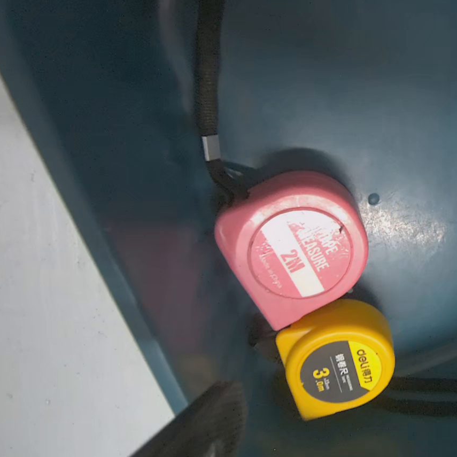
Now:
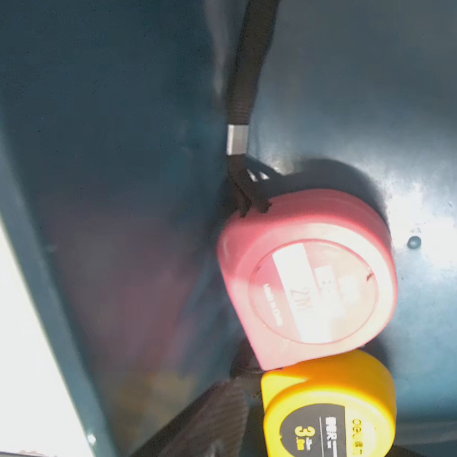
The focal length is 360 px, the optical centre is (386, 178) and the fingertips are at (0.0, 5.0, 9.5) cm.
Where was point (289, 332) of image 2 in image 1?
[289, 292]
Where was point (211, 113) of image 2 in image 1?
[187, 131]
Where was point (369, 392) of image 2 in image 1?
[364, 325]
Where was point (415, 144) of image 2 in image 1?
[354, 118]
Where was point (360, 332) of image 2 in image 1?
[345, 278]
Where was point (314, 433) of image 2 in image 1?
[329, 373]
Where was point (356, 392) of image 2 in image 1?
[354, 327]
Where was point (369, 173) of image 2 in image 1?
[324, 151]
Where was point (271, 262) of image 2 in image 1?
[261, 236]
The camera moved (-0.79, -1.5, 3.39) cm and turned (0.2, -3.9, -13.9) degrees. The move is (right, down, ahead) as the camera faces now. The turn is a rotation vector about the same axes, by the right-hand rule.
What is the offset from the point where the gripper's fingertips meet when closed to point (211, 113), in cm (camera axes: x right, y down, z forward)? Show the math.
Match in image 1: (187, 131)
Lens distortion: small, but non-square pixels can throw off triangulation
Estimated depth ≈ 11.7 cm
Right of the camera = (x - centre x) × depth / focal length = (211 - 386) × 11.7 / 360 = -5.7 cm
Down from the camera = (y - centre y) × depth / focal length = (113 - 178) × 11.7 / 360 = -2.1 cm
Offset = (right, down, depth) - fingertips = (-5.7, -2.1, 11.7) - (0.0, 5.0, 9.5) = (-5.7, -7.1, 2.2) cm
Between the fingers? no
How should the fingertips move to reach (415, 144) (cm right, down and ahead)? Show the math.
Match in image 1: (354, 118)
Lens distortion: small, but non-square pixels can throw off triangulation
Estimated depth ≈ 13.6 cm
Right of the camera = (x - centre x) × depth / focal length = (415 - 386) × 13.6 / 360 = 1.1 cm
Down from the camera = (y - centre y) × depth / focal length = (144 - 178) × 13.6 / 360 = -1.3 cm
Offset = (right, down, depth) - fingertips = (1.1, -1.3, 13.6) - (0.0, 5.0, 9.5) = (1.1, -6.3, 4.1) cm
Between the fingers? no
